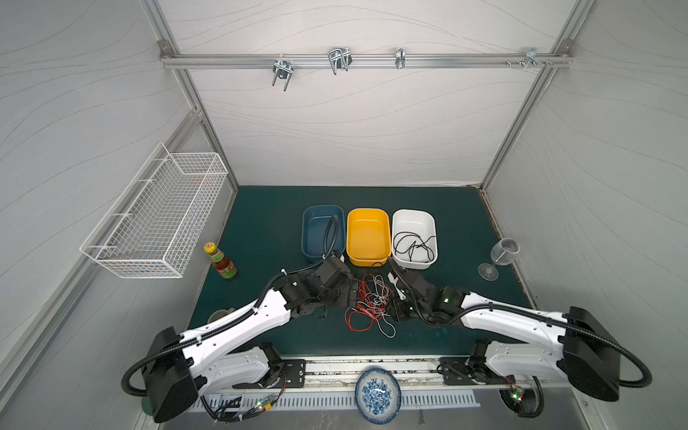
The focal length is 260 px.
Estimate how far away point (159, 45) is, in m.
0.772
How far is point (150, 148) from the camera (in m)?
0.737
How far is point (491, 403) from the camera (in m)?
0.713
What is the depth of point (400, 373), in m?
0.761
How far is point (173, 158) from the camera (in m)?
0.775
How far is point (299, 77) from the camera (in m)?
0.875
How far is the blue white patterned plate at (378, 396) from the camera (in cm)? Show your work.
Actual size ~ 12.2 cm
Endpoints: (354, 396), (401, 396)
Size in the image = 401 - 354 = 47 px
Distance = focal length * actual size / size in the image = 260 * 12.2 / 47 = 67.5 cm
